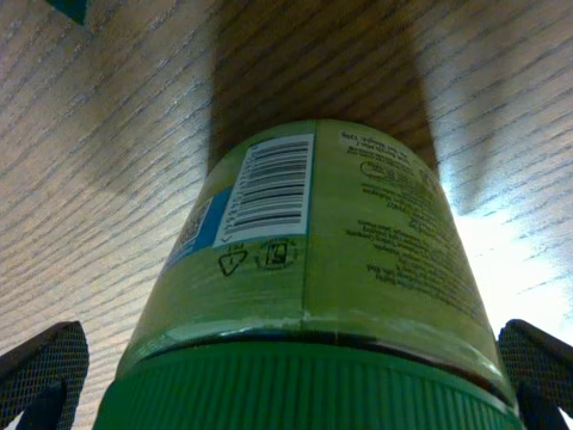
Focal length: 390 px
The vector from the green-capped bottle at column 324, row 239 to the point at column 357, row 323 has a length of 0.6 inches.
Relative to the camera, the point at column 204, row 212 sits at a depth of 3.2 inches.
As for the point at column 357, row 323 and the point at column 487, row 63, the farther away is the point at column 487, row 63.
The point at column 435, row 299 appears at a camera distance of 2.5 inches.
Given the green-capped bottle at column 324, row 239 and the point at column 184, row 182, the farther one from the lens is the point at column 184, row 182.
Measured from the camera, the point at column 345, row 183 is 3.0 inches away.
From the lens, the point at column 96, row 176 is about 4.4 inches away.
